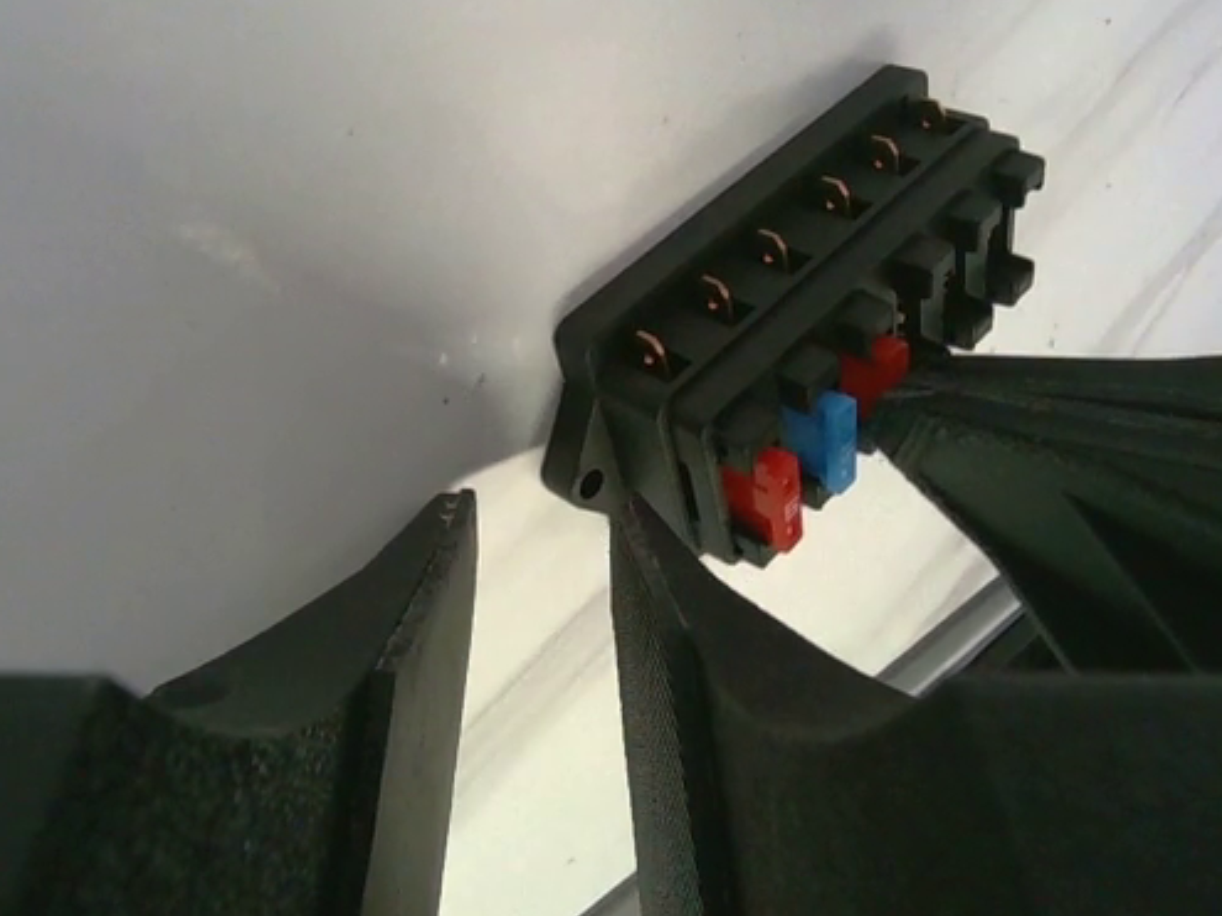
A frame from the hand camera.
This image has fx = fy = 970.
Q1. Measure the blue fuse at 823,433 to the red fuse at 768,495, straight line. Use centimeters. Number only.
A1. 1.3

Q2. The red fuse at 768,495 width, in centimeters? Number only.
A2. 1.0

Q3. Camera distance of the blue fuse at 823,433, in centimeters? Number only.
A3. 13.6

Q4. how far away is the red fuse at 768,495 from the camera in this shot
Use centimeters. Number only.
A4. 13.1

